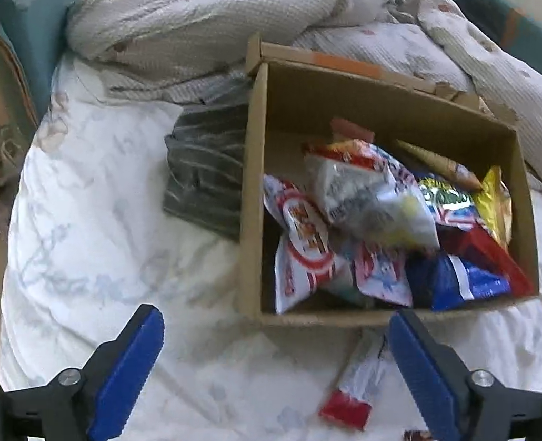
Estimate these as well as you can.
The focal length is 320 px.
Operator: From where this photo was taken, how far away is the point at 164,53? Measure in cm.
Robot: 39.0 centimetres.
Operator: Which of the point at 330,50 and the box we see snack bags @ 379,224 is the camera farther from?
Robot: The point at 330,50.
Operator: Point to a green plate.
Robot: Not visible.
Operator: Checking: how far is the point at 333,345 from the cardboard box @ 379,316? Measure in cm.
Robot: 7.0 centimetres.
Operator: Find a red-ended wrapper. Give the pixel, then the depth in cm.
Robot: 355,387, 23.6 centimetres
